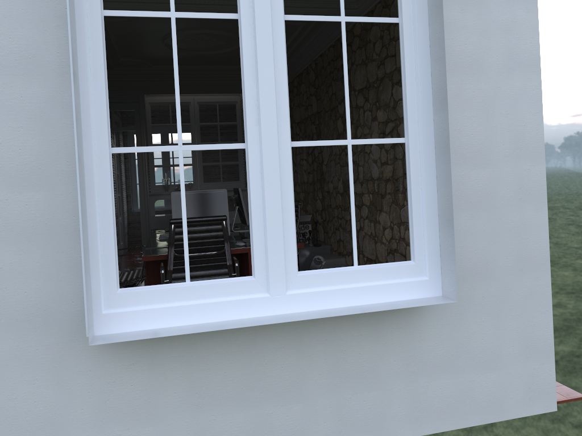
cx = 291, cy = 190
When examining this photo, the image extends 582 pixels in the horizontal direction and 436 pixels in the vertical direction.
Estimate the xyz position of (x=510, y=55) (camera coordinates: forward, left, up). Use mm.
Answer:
(2541, -1109, 677)

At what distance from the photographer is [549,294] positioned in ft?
8.50

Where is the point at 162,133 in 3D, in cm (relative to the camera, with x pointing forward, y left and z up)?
(782, 199, 88)

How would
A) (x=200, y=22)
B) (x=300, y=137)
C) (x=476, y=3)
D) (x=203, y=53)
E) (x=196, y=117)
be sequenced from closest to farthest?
(x=476, y=3) < (x=200, y=22) < (x=203, y=53) < (x=300, y=137) < (x=196, y=117)

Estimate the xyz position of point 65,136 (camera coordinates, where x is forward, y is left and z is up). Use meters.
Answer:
(2.06, 0.92, 0.22)

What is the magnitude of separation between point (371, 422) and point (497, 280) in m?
0.93

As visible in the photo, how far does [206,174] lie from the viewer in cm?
797

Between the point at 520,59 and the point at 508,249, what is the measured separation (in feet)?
3.17

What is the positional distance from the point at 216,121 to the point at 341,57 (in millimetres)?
3141

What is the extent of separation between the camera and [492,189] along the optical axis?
8.25ft

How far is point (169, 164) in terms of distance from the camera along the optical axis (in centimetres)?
782

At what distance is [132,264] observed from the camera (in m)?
8.61

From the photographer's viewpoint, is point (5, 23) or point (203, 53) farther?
point (203, 53)

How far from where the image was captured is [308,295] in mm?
2155

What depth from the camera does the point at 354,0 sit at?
471 centimetres

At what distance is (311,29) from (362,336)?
4.21 meters

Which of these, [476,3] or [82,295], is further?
[476,3]

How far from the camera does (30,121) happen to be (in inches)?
79.8

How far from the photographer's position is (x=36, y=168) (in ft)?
6.66

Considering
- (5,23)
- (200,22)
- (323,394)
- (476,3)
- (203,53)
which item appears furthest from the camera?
(203,53)

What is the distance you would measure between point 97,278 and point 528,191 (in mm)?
2081

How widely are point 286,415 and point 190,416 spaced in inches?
16.8

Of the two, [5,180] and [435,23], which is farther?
[435,23]
